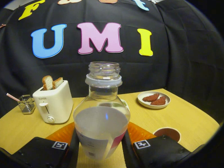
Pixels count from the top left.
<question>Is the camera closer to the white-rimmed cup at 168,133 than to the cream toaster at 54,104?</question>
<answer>yes</answer>
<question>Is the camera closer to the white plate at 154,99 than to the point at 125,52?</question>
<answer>yes</answer>
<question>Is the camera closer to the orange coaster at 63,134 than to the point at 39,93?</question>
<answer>yes</answer>
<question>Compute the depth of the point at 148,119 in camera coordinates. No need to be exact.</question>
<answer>36 centimeters</answer>
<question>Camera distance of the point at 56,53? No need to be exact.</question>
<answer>54 centimeters</answer>
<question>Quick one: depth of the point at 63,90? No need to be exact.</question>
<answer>35 centimeters</answer>
